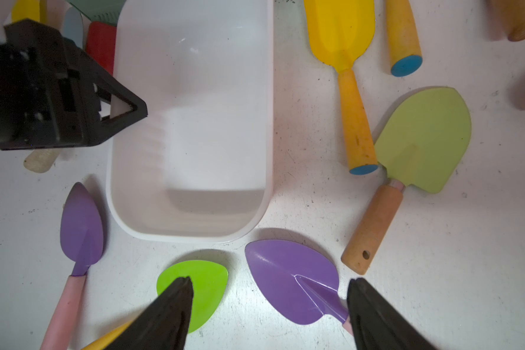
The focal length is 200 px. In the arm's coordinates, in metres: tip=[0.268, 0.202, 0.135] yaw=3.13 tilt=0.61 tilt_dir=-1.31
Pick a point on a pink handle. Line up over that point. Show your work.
Pink handle: at (62, 324)
Spot straight below the gripper: (295, 242)
Offset right in the picture ≈ -0.278 m
Offset up in the picture ≈ -0.099 m
Picture right, in the arm's axes = (cos(yaw), sin(yaw)) = (cos(3.13), sin(3.13)) = (-1.000, 0.012)
Picture up, in the arm's axes = (-sin(yaw), cos(yaw)) = (-0.012, -1.000)
Move = offset right × picture right + offset up × picture up = -0.278 × (-1.000, 0.012) + (-0.099) × (-0.012, -1.000) = (0.279, 0.096) m
Goal = tip + move = (0.268, 0.202) + (0.279, 0.096) = (0.547, 0.298) m
Distance to move = √(0.279² + 0.096²) = 0.295 m
Already lined up (within 0.02 m)? 0.295 ≥ 0.02, so no
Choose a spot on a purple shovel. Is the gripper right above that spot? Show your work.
Purple shovel: at (294, 275)
Spot straight below the gripper: (295, 242)
Offset right in the picture ≈ -0.002 m
Offset up in the picture ≈ -0.032 m
Picture right, in the arm's axes = (cos(yaw), sin(yaw)) = (cos(3.13), sin(3.13)) = (-1.000, 0.012)
Picture up, in the arm's axes = (-sin(yaw), cos(yaw)) = (-0.012, -1.000)
Move = offset right × picture right + offset up × picture up = -0.002 × (-1.000, 0.012) + (-0.032) × (-0.012, -1.000) = (0.002, 0.032) m
Goal = tip + move = (0.268, 0.202) + (0.002, 0.032) = (0.270, 0.234) m
Distance to move = √(0.002² + 0.032²) = 0.032 m
Lined up (within 0.02 m)? 0.032 ≥ 0.02, so no
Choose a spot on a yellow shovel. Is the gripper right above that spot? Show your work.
Yellow shovel: at (341, 22)
Spot straight below the gripper: (295, 242)
Offset right in the picture ≈ 0.052 m
Offset up in the picture ≈ 0.225 m
Picture right, in the arm's axes = (cos(yaw), sin(yaw)) = (cos(3.13), sin(3.13)) = (-1.000, 0.012)
Picture up, in the arm's axes = (-sin(yaw), cos(yaw)) = (-0.012, -1.000)
Move = offset right × picture right + offset up × picture up = 0.052 × (-1.000, 0.012) + 0.225 × (-0.012, -1.000) = (-0.055, -0.224) m
Goal = tip + move = (0.268, 0.202) + (-0.055, -0.224) = (0.213, -0.022) m
Distance to move = √((-0.055)² + (-0.224)²) = 0.231 m
Lined up (within 0.02 m)? 0.231 ≥ 0.02, so no
